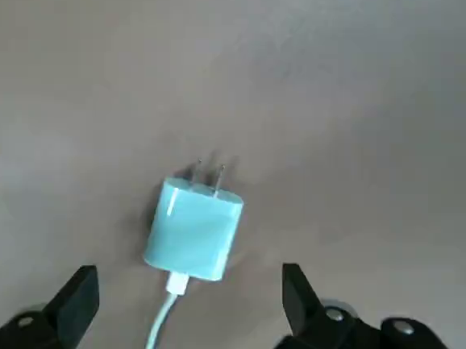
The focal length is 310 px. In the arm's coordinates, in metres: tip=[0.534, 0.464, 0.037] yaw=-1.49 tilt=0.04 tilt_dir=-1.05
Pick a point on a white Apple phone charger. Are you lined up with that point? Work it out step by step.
White Apple phone charger: pixel (193, 226)
Spot straight below the gripper: (192, 263)
Gap right in the image ≈ 0.001 m
Gap up in the image ≈ 0.019 m
Image right, in the arm's axes = (cos(yaw), sin(yaw)) = (cos(-1.49), sin(-1.49)) = (0.081, -0.997)
Image up, in the arm's axes = (-sin(yaw), cos(yaw)) = (0.997, 0.081)
Move = gap right × image right + gap up × image up = 0.001 × (0.081, -0.997) + 0.019 × (0.997, 0.081) = (0.019, 0.001) m
Goal = tip + move = (0.534, 0.464) + (0.019, 0.001) = (0.553, 0.465) m
Length of the move = √(0.019² + 0.001²) = 0.019 m
Lined up (within 0.02 m)? 0.019 < 0.02, so yes
